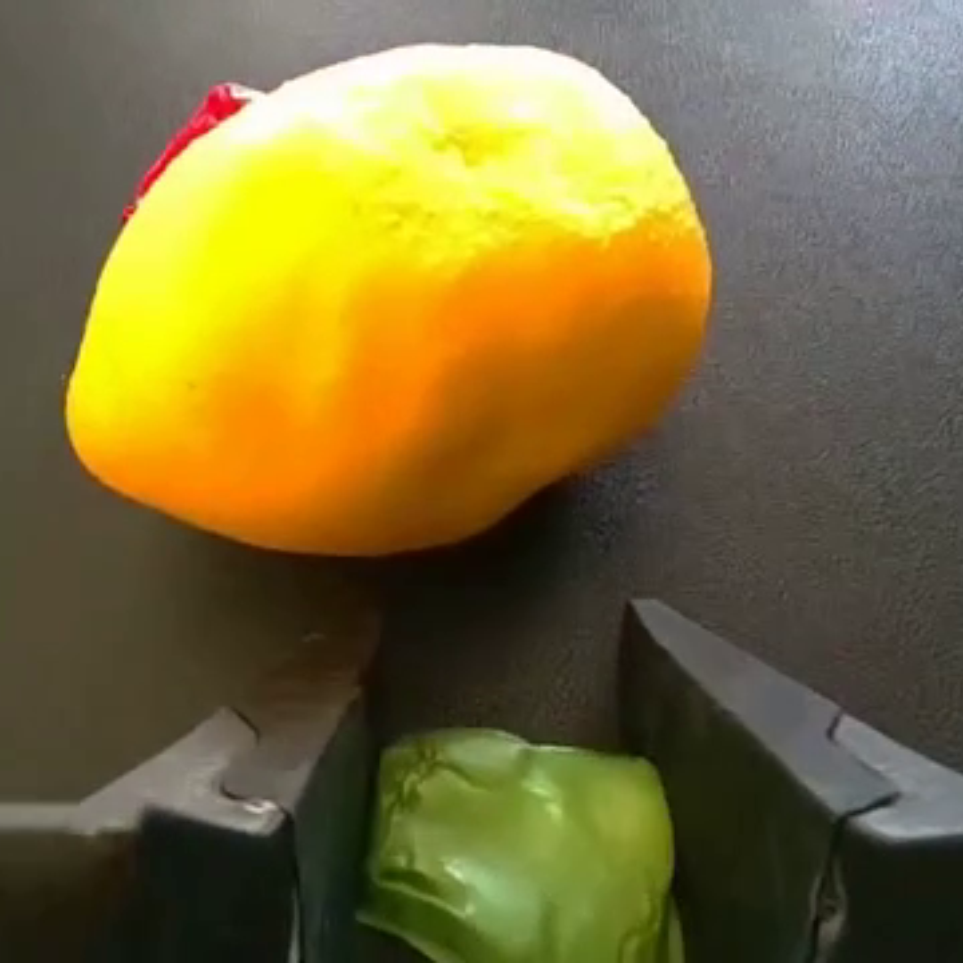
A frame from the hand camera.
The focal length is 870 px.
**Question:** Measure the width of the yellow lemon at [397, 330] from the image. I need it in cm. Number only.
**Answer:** 5.2

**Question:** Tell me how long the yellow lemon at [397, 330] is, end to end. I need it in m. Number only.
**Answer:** 0.073

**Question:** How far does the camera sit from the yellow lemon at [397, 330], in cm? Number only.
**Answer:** 8.3

